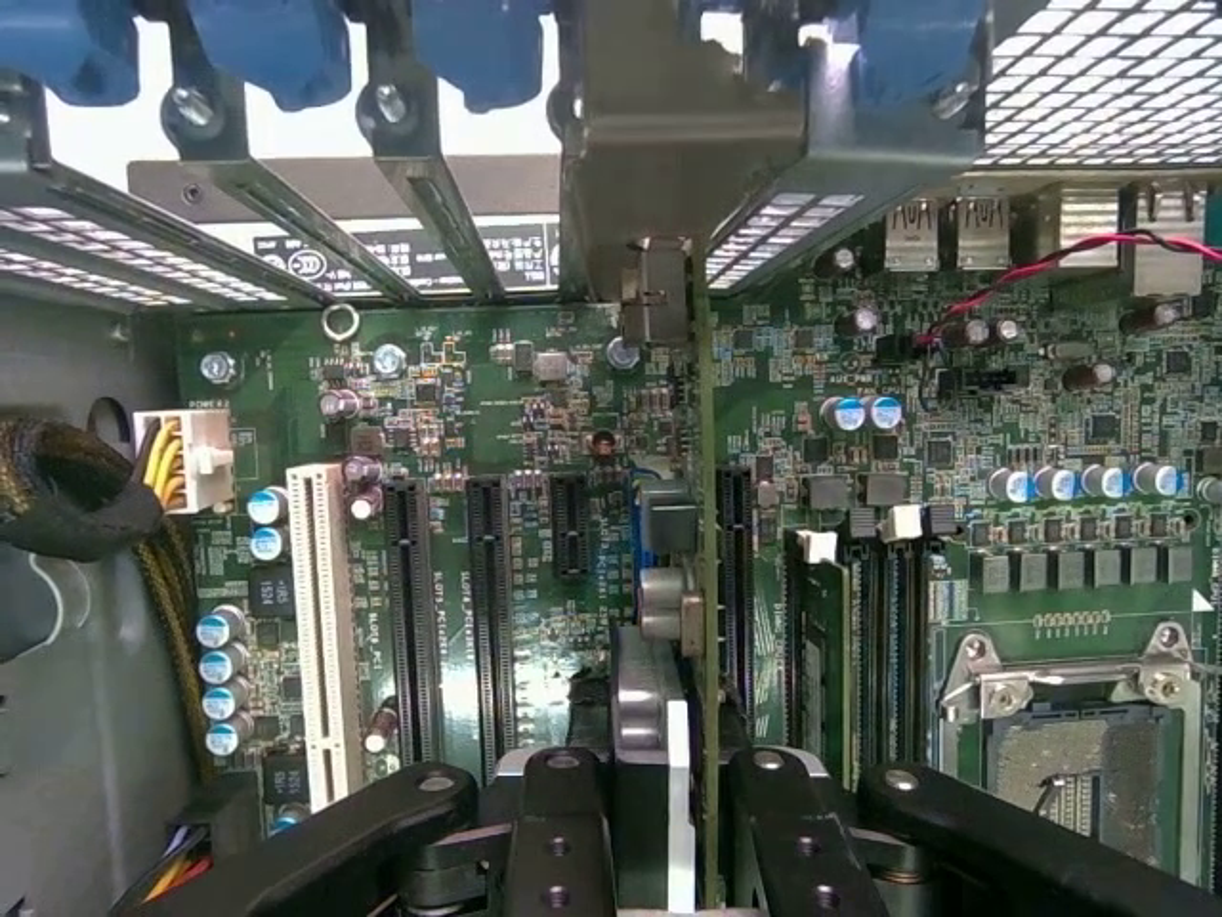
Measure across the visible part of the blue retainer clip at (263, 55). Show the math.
Real span ~ 1.2 cm
Edge pixels: (207, 55), (348, 55)
Span in the image = 348 - 207 = 141 px
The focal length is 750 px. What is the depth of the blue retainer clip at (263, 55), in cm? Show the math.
Distance = focal length * real span / span in the image = 750 * 1.2 / 141 = 6.4 cm
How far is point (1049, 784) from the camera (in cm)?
20.6
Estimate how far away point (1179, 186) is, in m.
0.166
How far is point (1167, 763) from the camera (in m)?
0.208
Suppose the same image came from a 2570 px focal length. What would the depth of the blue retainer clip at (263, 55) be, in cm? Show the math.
Distance = focal length * real span / span in the image = 2570 * 1.2 / 141 = 21.9 cm
